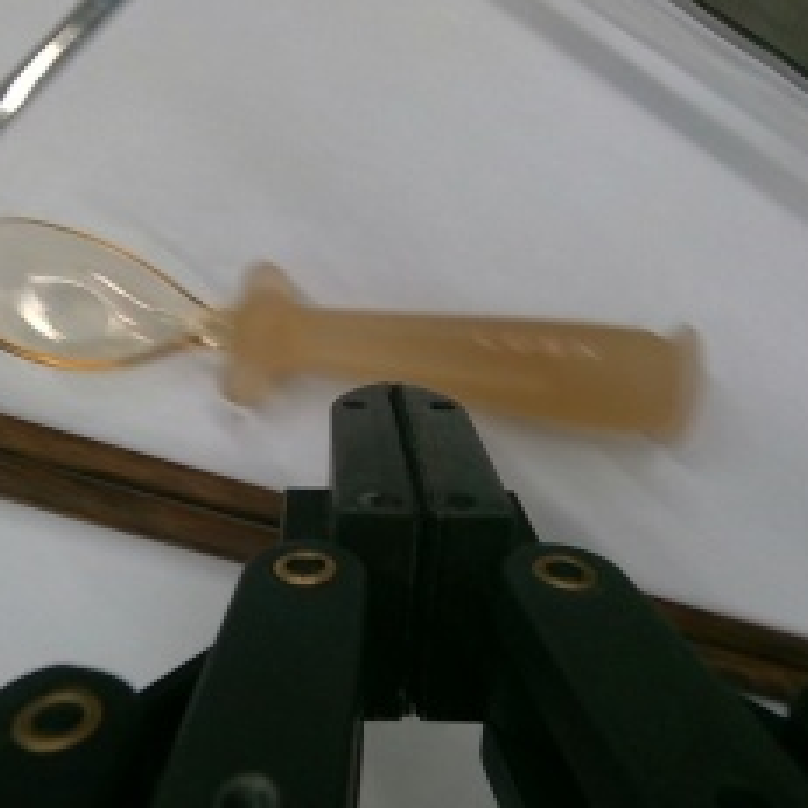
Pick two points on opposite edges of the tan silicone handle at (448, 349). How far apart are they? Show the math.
Real span ~ 7.8 cm
Opposite edges: (231, 332), (694, 370)
Span in the image = sqrt((694 - 231)**2 + (370 - 332)**2) = 465 px
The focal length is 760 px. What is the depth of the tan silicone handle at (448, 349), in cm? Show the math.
Depth = focal length * real span / span in the image = 760 * 7.8 / 465 = 12.7 cm
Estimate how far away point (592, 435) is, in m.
0.137
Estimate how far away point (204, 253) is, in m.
0.150
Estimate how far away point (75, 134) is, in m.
0.162
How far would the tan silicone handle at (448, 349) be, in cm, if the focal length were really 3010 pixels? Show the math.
Depth = focal length * real span / span in the image = 3010 * 7.8 / 465 = 50.5 cm
